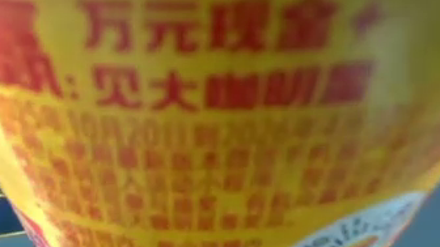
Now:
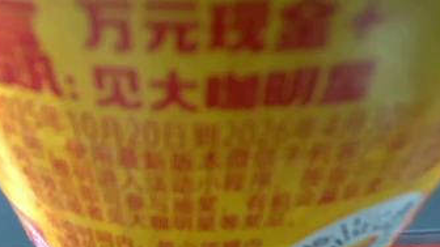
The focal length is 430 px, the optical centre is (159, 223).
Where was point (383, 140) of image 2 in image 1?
on the gripper
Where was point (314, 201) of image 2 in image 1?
on the gripper
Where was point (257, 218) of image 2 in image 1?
on the gripper
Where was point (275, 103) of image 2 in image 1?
on the gripper
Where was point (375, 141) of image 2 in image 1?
on the gripper
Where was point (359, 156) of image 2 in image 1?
on the gripper
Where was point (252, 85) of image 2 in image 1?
on the gripper
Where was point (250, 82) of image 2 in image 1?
on the gripper
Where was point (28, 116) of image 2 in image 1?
on the gripper
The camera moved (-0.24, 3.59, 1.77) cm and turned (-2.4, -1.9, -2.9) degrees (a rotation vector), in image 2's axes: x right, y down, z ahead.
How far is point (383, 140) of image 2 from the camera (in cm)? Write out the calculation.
In image 1: it moves with the camera, so can't triangulate
Estimated depth ≈ 3.7 cm
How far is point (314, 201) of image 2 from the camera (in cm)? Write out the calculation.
In image 1: it moves with the camera, so can't triangulate
Estimated depth ≈ 4.2 cm
